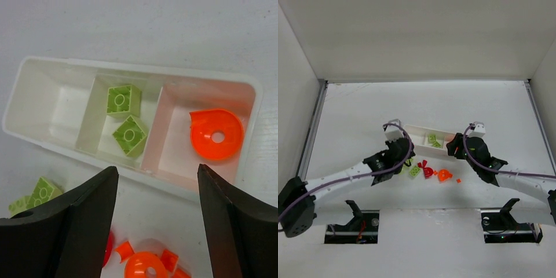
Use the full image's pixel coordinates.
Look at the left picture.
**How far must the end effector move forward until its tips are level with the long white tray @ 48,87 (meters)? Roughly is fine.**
0.18 m

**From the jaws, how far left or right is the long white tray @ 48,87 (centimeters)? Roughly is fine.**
16 cm left

